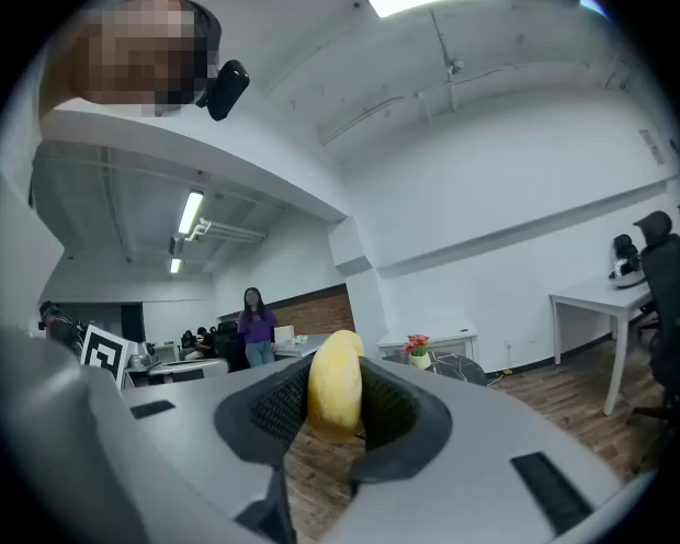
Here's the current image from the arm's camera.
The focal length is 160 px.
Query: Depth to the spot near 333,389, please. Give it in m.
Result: around 0.07 metres
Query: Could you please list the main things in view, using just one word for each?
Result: Gripper, people, tables, chairs, flowers, lights, walls, floor
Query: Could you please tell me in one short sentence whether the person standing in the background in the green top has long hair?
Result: The person does have long hair, but their top is purple, not green.
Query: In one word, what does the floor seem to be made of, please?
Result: Wood
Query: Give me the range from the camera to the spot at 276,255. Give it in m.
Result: around 2.90 metres
